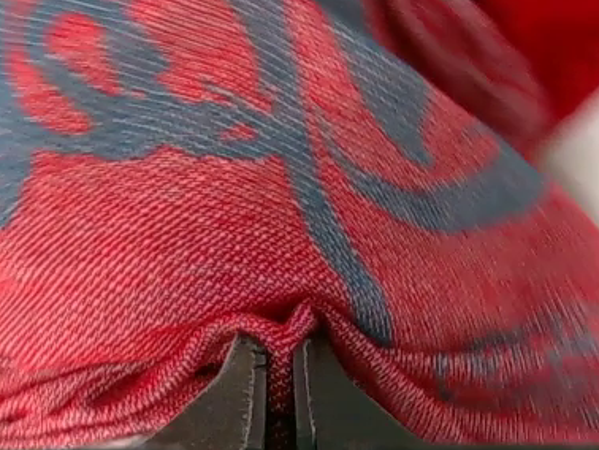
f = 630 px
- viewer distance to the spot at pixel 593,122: 214 millimetres.
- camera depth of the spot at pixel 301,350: 119 millimetres.
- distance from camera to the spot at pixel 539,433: 139 millimetres.
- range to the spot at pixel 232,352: 117 millimetres.
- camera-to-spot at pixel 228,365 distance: 111 millimetres.
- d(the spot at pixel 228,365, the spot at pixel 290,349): 14 millimetres.
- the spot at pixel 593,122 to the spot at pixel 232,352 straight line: 160 millimetres.
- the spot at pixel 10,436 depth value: 123 millimetres.
